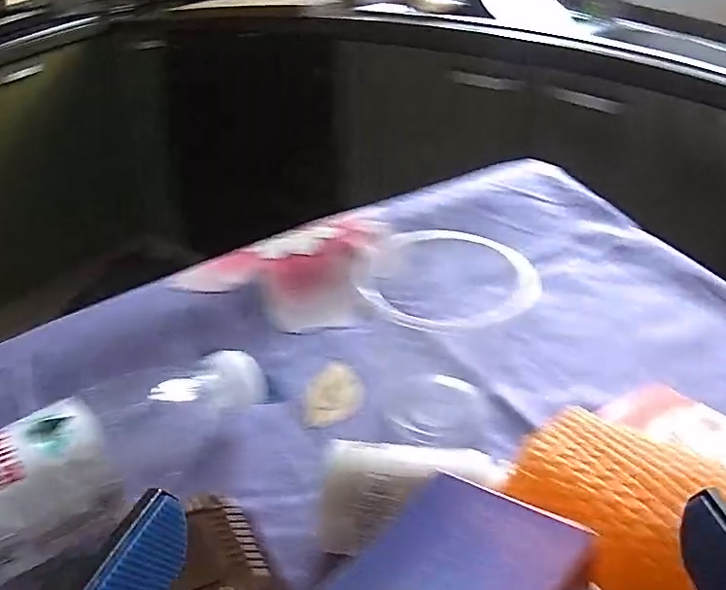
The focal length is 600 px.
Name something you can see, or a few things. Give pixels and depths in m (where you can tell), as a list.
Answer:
- water bottle [19, 482]
- small white bottle [379, 492]: 0.218 m
- orange foam net [641, 502]
- clear plastic cup [447, 297]

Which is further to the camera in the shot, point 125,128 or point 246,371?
point 125,128

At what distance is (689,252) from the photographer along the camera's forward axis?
83.7 cm

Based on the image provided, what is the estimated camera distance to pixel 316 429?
30.2 centimetres

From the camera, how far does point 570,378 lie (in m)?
0.325

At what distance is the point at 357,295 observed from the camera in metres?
0.390

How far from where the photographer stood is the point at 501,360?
0.340 metres

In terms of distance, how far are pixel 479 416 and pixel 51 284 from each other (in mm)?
1722

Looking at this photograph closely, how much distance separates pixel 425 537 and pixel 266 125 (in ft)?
4.139

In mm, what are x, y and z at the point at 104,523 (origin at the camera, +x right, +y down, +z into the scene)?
(-111, 93, 223)

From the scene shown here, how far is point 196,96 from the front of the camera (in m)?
1.410

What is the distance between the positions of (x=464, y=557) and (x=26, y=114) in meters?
1.722

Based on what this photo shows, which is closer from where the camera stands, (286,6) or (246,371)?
(246,371)

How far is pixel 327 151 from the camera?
1231 mm

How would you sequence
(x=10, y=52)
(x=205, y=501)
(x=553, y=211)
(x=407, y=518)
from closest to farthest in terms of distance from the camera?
1. (x=407, y=518)
2. (x=205, y=501)
3. (x=553, y=211)
4. (x=10, y=52)

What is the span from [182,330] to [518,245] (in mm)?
252

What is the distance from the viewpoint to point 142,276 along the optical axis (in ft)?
5.864

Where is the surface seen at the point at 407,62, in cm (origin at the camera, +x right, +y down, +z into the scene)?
(7.2, -41.3, 100.6)
